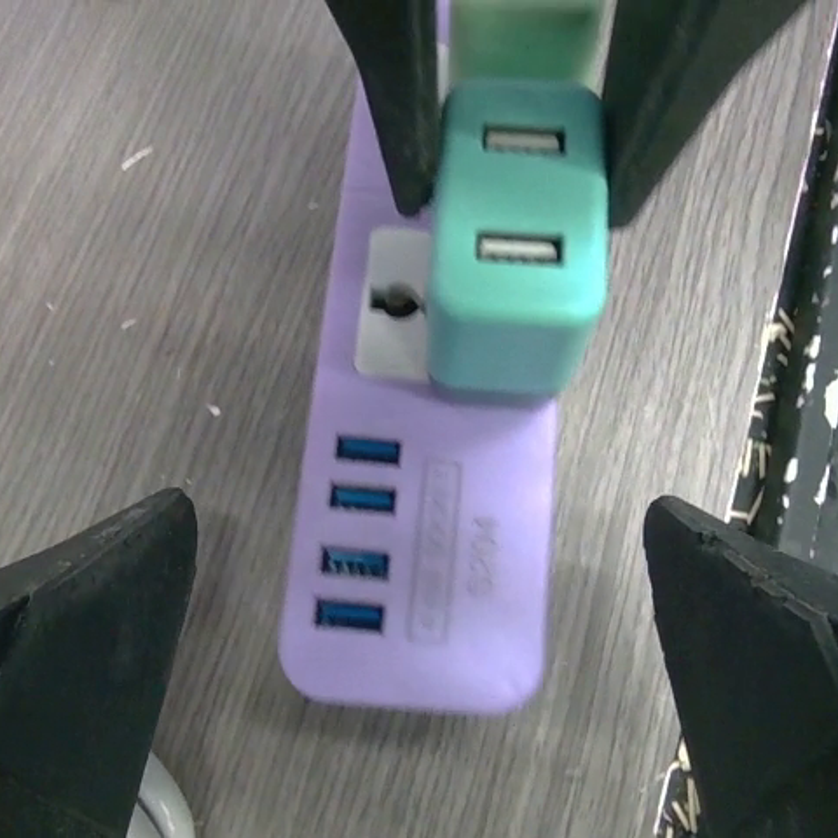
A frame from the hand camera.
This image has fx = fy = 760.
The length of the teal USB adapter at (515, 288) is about 5 centimeters.
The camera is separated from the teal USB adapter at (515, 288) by 11 centimeters.
